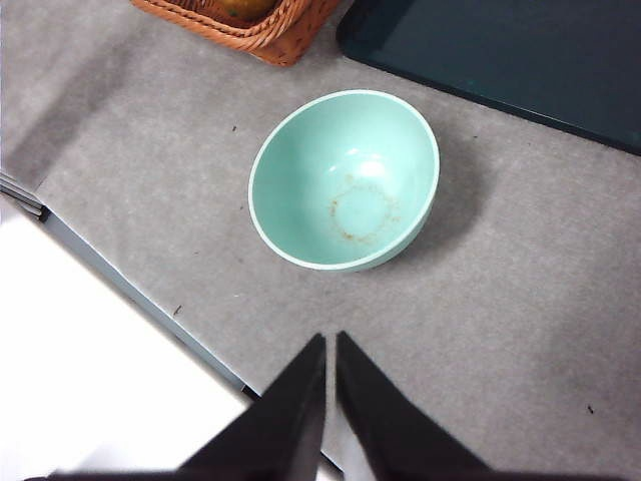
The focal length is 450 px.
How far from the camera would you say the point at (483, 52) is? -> 33.0 centimetres.
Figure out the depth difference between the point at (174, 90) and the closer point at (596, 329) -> 17.9 centimetres.
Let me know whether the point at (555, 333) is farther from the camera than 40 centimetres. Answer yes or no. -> No.
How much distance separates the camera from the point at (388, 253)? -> 24.9 centimetres.
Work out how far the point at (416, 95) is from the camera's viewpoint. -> 34.2 centimetres.
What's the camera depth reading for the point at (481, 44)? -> 33.4 centimetres.
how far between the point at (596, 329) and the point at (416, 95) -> 20.0 centimetres.
